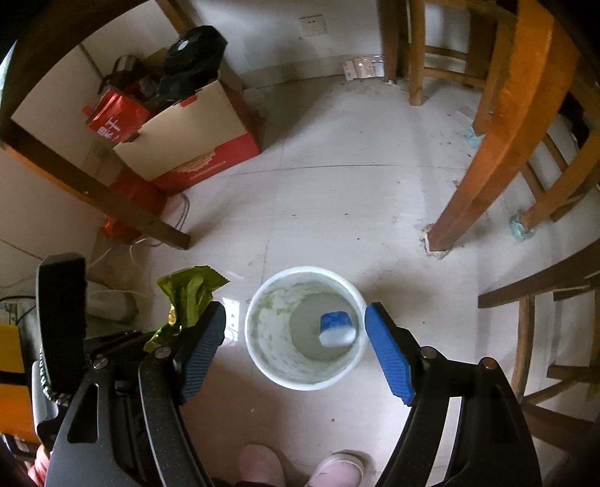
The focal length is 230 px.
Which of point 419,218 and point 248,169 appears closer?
point 419,218

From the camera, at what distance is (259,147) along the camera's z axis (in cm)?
66.5

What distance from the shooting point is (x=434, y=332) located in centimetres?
40.2

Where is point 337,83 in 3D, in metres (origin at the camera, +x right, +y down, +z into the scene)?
(0.171, -0.630, 0.712)

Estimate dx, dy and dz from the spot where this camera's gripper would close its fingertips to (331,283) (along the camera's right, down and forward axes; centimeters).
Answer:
(6.0, 1.9, 22.7)

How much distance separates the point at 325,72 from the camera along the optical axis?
0.736 metres

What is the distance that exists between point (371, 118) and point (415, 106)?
0.179 metres

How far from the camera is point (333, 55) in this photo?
2.132 feet

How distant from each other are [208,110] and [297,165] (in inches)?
11.43

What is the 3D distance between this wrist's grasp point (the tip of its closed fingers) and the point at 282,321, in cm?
31.8

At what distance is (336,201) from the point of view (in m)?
0.557

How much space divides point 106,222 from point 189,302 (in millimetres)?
679

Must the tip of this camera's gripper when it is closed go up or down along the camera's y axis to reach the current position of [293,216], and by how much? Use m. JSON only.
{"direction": "up", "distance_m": 0.114}

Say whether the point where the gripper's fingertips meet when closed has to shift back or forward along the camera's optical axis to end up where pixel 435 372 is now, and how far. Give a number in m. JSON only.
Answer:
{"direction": "back", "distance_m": 0.070}

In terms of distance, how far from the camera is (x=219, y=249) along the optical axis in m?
0.608

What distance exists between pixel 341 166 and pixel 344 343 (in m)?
0.447

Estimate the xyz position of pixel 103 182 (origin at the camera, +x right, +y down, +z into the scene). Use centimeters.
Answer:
(-81.2, -27.7, 71.6)

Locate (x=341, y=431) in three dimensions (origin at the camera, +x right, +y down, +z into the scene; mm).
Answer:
(108, 407, 383)

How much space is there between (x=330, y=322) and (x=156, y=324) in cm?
53.8

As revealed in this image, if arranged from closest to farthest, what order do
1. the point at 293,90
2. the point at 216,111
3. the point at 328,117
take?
the point at 216,111 → the point at 328,117 → the point at 293,90

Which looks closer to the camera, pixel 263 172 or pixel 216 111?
pixel 216 111

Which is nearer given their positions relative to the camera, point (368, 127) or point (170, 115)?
point (170, 115)

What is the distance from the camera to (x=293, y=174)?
0.618 metres

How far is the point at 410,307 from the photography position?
436mm

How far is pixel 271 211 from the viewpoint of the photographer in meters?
0.599

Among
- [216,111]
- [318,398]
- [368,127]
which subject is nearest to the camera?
[318,398]

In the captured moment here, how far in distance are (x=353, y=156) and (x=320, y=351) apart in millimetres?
498
